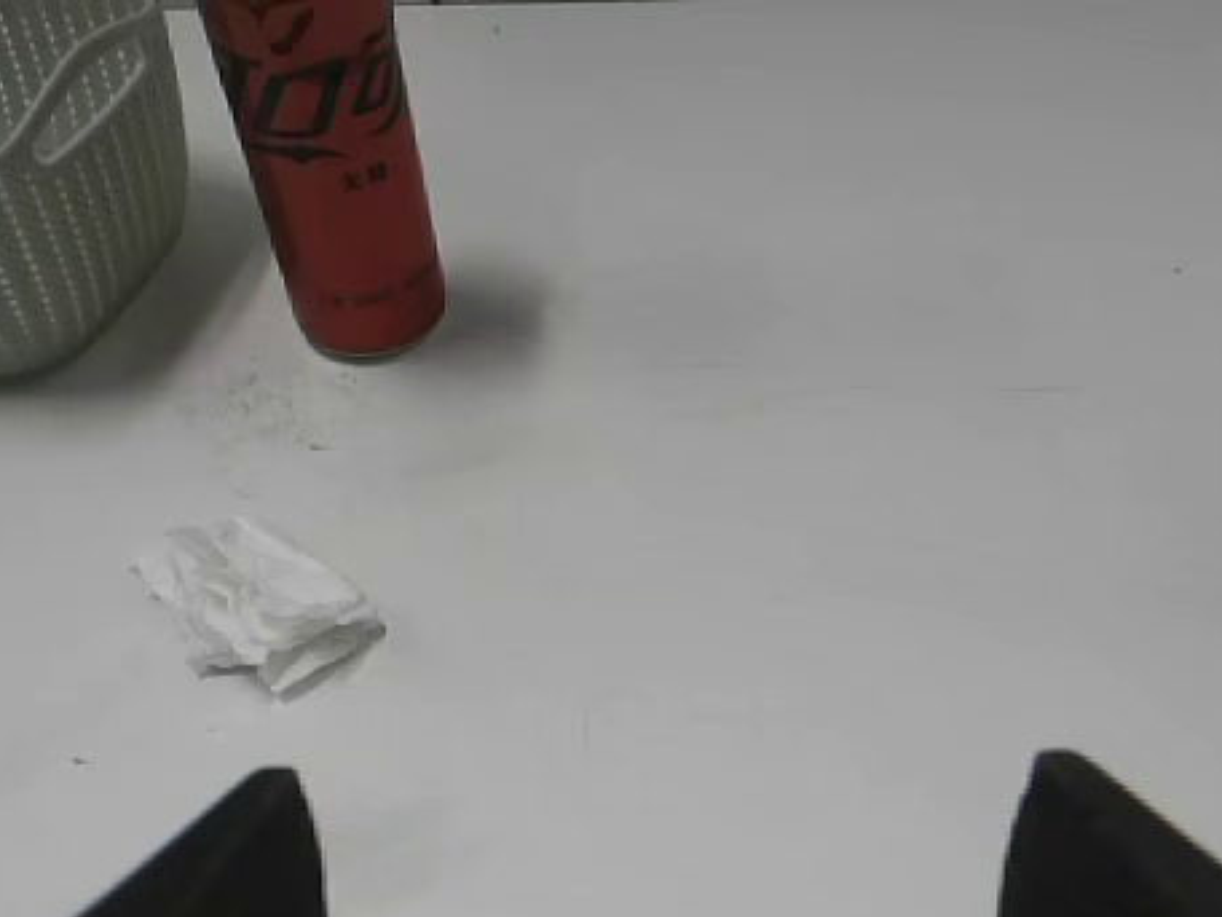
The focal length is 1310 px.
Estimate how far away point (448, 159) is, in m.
0.529
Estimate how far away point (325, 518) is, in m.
0.413
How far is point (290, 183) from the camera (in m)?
0.406
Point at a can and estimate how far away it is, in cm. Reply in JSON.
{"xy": [333, 162], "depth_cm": 39.9}
